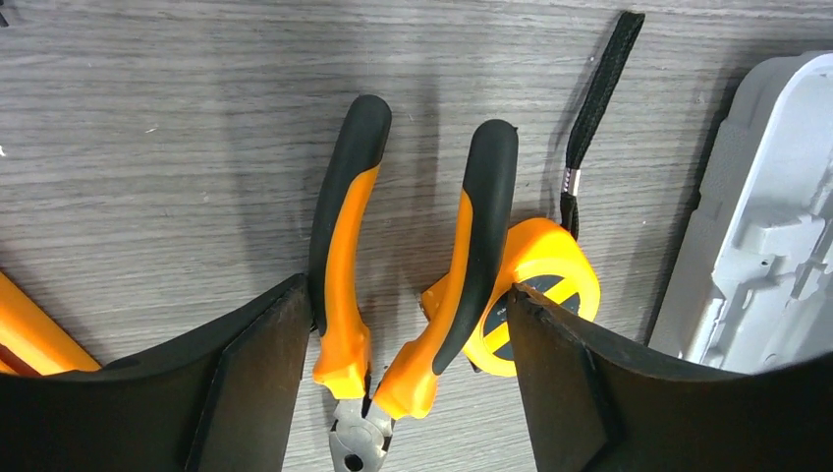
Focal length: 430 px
If a loop walks image rows from top to bottom, which of the orange-and-black pliers near [406, 392] or the black strap near [623, 38] does it hit first? Answer: the black strap
Suppose each object is pasted where the other one was. Is the black strap near [623, 38] now to the left or right of the orange-and-black pliers near [406, 392]? Answer: left
Tap the orange-and-black pliers near [406, 392] on its left side, camera view. Does the orange-and-black pliers near [406, 392] end up farther or closer, relative to the black strap near [623, 38]? Answer: closer
